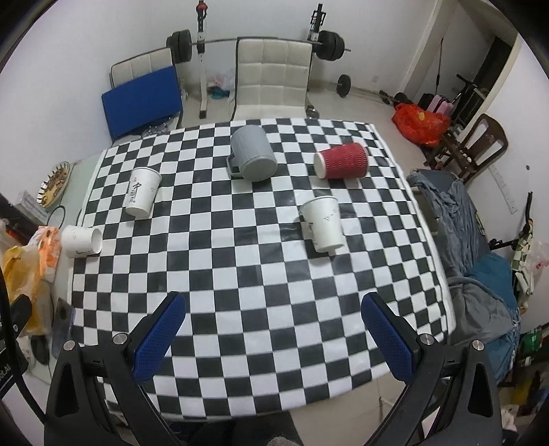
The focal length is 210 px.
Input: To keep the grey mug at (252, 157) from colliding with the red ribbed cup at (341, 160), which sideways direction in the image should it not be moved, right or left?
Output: Right.
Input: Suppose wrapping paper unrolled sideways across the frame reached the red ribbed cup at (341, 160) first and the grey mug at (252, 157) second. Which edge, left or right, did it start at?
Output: Right.
